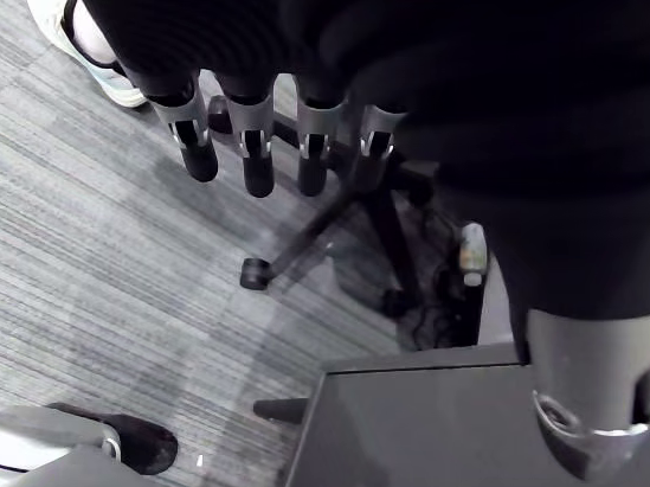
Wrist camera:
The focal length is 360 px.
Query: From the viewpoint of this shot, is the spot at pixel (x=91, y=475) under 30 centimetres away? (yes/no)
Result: yes
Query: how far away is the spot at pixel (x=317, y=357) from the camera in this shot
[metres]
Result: approx. 0.704 metres
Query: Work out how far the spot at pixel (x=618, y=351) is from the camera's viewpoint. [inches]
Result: approx. 2.5 inches
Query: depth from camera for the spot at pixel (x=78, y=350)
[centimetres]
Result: approx. 52.8 centimetres
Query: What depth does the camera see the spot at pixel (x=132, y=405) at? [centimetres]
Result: approx. 54.5 centimetres
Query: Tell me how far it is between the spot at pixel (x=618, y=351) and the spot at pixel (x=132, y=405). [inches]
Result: approx. 24.9 inches
